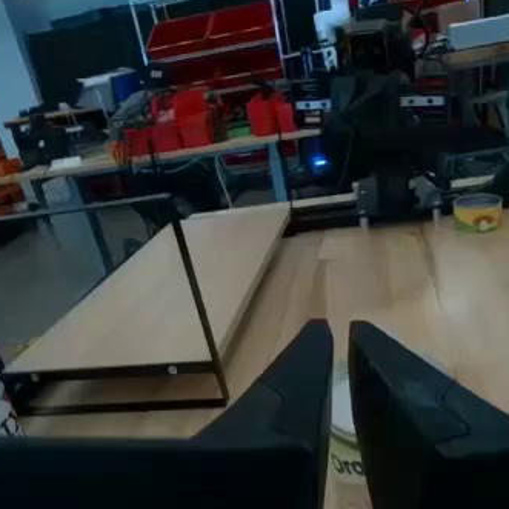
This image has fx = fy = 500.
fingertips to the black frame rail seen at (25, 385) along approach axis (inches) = 10.9
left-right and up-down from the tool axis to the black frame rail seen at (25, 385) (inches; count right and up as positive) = [-10.1, -7.7]
